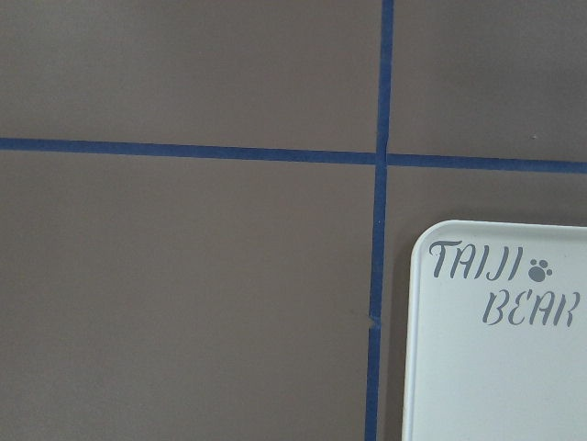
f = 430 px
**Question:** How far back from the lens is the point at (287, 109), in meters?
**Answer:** Roughly 0.357 meters from the viewpoint.

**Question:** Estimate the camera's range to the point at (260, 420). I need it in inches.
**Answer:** 14.1 inches from the camera.

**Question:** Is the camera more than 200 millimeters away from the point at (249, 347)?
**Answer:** Yes

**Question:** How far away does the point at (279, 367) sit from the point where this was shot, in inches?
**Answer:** Estimated at 14.1 inches.

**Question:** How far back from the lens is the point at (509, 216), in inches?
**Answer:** Looks like 14.1 inches.

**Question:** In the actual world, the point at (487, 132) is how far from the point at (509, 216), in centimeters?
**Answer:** My estimate is 7.3 centimeters.

